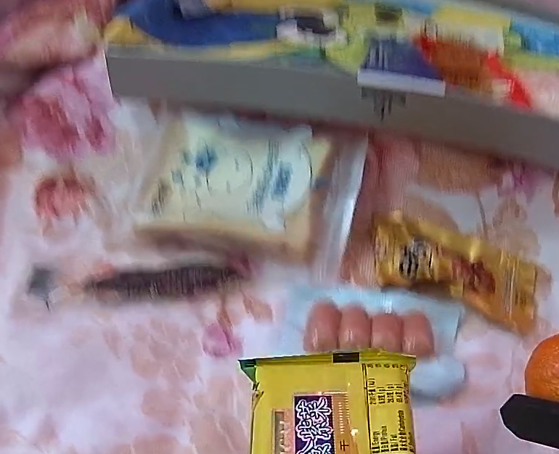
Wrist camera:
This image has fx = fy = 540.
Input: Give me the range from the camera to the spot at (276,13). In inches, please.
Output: ~17.6 in
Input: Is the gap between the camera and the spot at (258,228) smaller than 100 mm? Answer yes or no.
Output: No
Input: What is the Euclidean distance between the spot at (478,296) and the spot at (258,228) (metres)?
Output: ~0.126 m
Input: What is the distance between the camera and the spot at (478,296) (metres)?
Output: ~0.284 m
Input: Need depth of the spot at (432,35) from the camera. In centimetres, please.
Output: ~38.5 cm
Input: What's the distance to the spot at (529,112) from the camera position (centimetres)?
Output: ~26.6 cm
